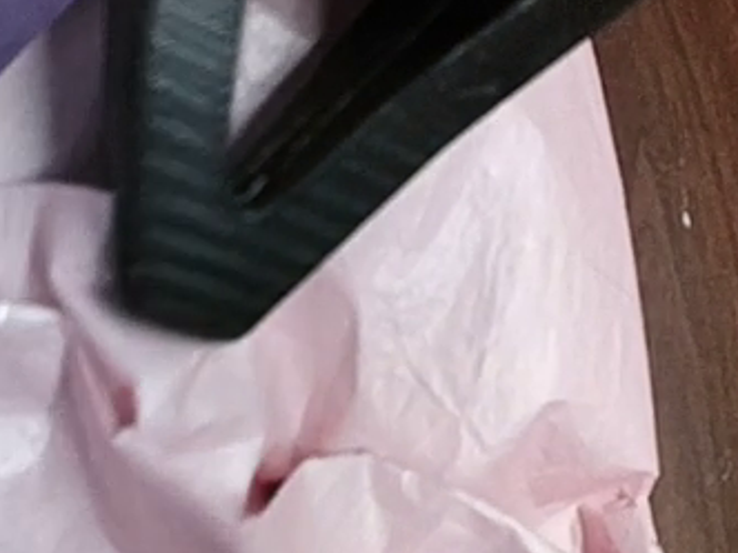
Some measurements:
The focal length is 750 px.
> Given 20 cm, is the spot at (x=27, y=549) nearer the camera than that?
Yes
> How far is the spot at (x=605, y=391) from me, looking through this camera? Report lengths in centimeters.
13.0
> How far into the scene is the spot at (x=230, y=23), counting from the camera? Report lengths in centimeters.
6.4
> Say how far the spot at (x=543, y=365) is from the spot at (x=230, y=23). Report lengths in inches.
3.2
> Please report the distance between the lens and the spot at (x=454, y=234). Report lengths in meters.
0.118
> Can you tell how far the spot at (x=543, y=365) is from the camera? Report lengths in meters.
0.123
